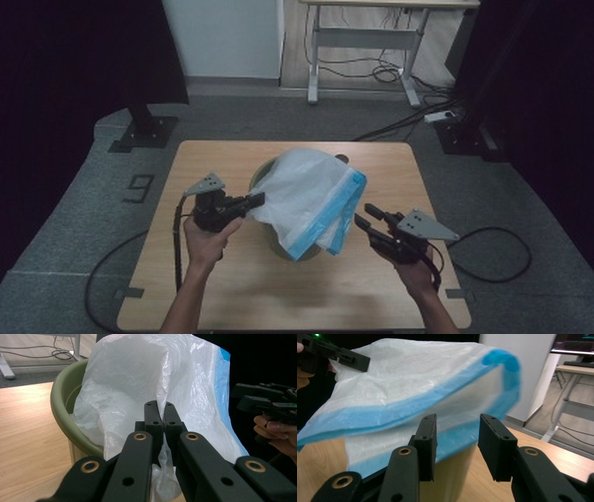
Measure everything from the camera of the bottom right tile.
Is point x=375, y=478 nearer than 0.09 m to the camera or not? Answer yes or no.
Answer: yes
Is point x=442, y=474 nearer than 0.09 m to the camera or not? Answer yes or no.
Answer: no
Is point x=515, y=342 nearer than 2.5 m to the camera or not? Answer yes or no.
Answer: yes
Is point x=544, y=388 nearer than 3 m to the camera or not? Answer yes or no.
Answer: yes
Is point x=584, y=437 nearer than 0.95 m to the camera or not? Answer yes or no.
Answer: no
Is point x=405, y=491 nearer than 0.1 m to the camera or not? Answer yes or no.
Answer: yes
